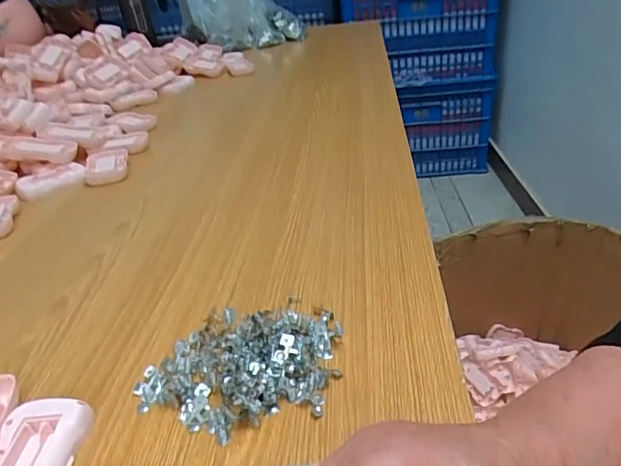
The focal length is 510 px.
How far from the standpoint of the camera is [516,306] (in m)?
1.174

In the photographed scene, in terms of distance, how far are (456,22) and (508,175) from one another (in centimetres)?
62.3

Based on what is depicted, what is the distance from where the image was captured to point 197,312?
43.9cm

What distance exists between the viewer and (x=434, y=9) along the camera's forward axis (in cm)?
163.0

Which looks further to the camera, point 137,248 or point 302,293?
point 137,248

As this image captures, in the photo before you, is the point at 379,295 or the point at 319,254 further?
the point at 319,254

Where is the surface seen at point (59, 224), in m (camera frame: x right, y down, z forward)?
(-0.292, -0.010, 0.611)

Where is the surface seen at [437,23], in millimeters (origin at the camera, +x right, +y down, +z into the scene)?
(432, -708, 1691)

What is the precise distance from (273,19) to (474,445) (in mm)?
1317

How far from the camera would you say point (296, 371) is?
1.167ft

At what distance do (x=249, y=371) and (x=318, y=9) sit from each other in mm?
1730

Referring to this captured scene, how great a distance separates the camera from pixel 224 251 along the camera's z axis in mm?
521

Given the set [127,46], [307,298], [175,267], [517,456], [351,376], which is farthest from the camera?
[127,46]

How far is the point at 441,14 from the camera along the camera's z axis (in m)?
1.660

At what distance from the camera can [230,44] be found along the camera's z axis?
1.357 meters

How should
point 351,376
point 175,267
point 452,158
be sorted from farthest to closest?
1. point 452,158
2. point 175,267
3. point 351,376

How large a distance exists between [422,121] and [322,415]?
71.30 inches

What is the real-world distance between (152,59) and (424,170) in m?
1.335

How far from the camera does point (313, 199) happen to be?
2.009ft

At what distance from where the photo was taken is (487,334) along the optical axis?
1220mm

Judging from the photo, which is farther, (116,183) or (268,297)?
(116,183)

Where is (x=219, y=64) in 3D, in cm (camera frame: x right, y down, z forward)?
(-20.5, -38.1, 116.5)

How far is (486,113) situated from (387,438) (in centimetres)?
200.7
